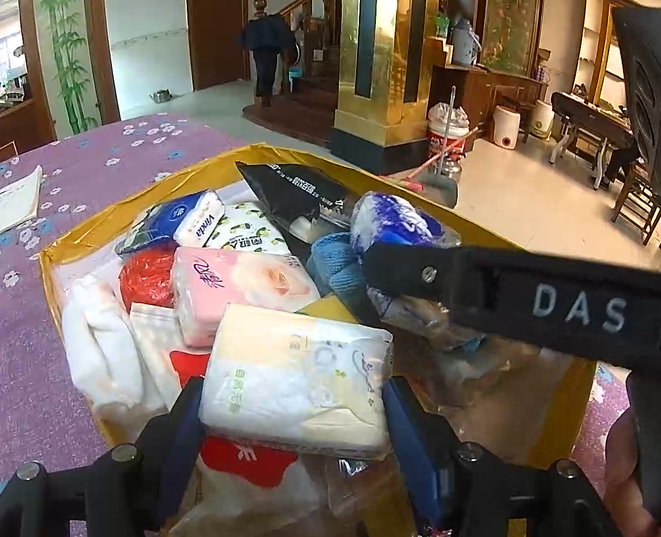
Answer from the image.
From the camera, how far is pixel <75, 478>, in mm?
55 millimetres
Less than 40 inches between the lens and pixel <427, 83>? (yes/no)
No
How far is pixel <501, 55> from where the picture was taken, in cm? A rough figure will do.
290 centimetres
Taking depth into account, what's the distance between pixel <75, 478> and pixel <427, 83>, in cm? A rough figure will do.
242 centimetres
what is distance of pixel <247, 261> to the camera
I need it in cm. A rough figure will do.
18 centimetres
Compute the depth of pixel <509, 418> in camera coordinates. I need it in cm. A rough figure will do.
16 centimetres
